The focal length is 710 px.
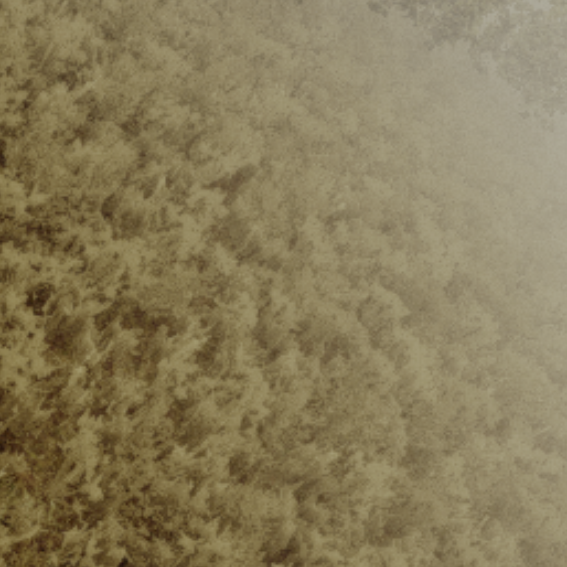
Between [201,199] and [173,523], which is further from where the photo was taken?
[201,199]

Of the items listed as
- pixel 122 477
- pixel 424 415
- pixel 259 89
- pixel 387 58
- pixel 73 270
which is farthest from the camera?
pixel 387 58

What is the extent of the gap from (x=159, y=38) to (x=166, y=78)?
1.00m

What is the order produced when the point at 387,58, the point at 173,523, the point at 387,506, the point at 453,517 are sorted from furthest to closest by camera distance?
the point at 387,58 → the point at 453,517 → the point at 387,506 → the point at 173,523

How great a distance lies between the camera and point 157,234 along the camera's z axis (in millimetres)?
6245

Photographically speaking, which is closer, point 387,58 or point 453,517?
point 453,517

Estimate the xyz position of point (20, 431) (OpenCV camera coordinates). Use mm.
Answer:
(-1663, 888, 5006)

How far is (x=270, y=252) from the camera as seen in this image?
7268 mm

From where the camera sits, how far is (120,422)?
5244 millimetres

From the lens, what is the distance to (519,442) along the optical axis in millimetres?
8679

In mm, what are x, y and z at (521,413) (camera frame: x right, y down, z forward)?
(2917, 1514, 8794)

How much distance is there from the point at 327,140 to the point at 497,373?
3.76 meters

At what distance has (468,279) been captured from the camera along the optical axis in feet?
33.5

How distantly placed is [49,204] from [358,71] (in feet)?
26.1

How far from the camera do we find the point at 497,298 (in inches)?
398

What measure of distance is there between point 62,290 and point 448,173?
9367 millimetres

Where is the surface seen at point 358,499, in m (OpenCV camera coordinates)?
(0.67, 1.76, 6.44)

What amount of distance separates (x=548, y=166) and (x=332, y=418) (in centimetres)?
1236

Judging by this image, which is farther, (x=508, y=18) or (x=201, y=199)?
(x=508, y=18)

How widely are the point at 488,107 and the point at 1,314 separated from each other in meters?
14.1

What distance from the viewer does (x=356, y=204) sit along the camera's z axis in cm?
918

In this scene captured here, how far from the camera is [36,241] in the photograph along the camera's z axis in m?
5.62

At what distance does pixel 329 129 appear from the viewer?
973 centimetres
